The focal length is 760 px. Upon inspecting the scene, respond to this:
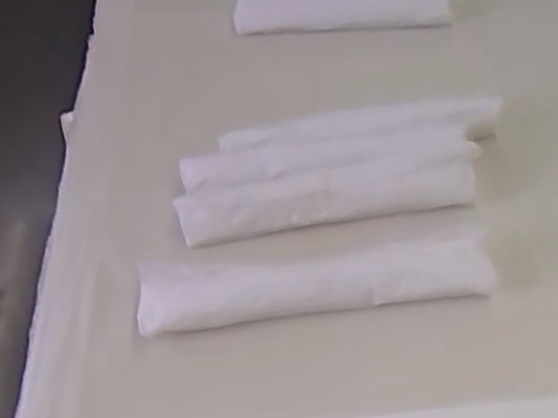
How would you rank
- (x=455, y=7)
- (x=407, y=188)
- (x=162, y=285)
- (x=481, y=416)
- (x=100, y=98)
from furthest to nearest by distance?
(x=100, y=98) → (x=455, y=7) → (x=407, y=188) → (x=162, y=285) → (x=481, y=416)

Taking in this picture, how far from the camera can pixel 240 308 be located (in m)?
0.617

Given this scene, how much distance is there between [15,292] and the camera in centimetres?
168.4

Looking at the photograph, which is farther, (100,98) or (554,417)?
(100,98)

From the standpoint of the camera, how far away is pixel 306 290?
615 millimetres

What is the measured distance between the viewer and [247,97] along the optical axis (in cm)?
98.8

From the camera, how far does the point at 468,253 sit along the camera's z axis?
61.8 cm

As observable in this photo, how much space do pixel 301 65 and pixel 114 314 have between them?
45.5 centimetres

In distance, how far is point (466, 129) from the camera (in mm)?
715

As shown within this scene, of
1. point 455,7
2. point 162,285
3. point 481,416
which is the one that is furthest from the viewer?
point 455,7

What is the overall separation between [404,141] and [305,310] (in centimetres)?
20.1

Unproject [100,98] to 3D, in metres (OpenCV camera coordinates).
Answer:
(-0.243, -0.150, 1.036)

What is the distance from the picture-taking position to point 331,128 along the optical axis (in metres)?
0.742

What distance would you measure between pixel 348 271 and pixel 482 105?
24.4 centimetres

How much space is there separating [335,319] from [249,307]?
71 millimetres

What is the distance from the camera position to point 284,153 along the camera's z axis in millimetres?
703

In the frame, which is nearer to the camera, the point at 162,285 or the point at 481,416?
the point at 481,416

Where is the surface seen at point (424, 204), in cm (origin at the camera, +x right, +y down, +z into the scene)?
(13.4, -0.4, 69.2)

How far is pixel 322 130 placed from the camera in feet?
2.438

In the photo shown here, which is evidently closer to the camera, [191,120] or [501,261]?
[501,261]

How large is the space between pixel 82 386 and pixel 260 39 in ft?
1.653

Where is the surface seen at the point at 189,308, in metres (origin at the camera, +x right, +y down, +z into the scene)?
(-0.072, 0.081, 0.612)

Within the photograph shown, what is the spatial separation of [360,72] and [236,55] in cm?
16.0
